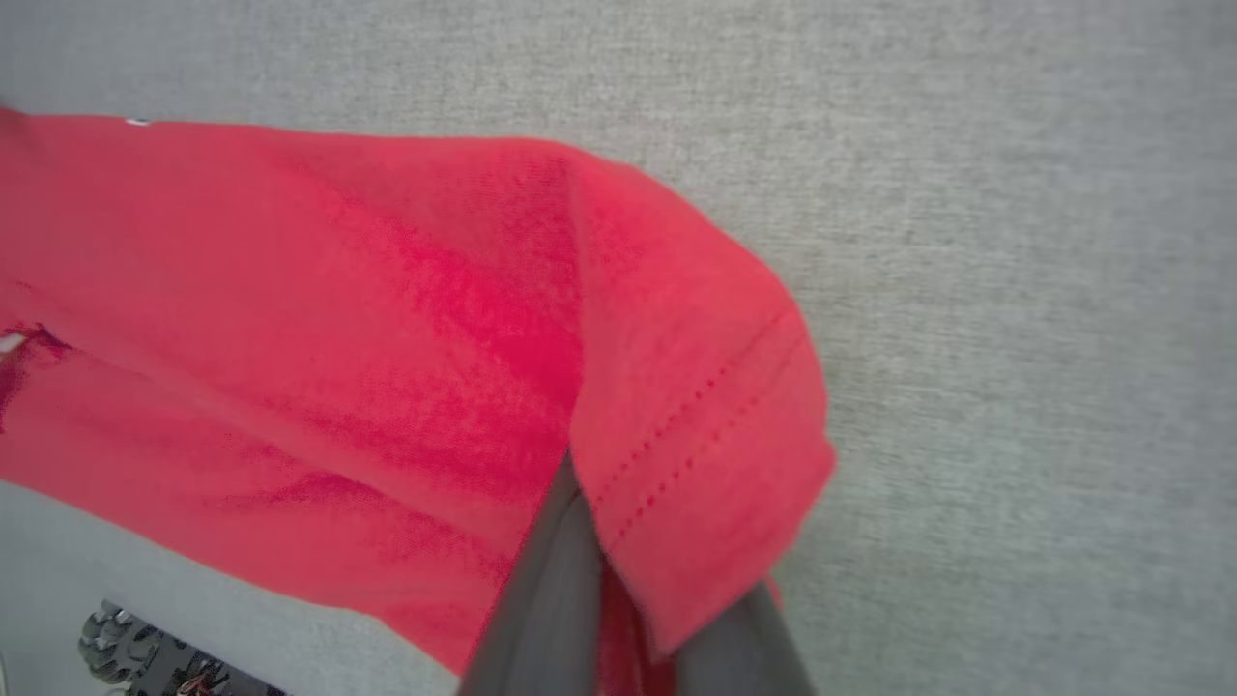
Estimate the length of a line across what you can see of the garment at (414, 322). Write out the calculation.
Real span ≈ 14.5 cm
Edges: (398, 631), (424, 139)
Apparent span = sqrt((424 - 398)^2 + (631 - 139)^2) = 493 px
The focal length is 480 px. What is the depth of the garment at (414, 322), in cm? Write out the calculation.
Depth = focal length * real span / apparent span = 480 * 14.5 / 493 = 14.1 cm
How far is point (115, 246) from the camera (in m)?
0.162
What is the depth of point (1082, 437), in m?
0.095
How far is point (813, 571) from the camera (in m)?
0.110
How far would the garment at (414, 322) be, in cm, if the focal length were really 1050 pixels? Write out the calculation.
Depth = focal length * real span / apparent span = 1050 * 14.5 / 493 = 30.9 cm
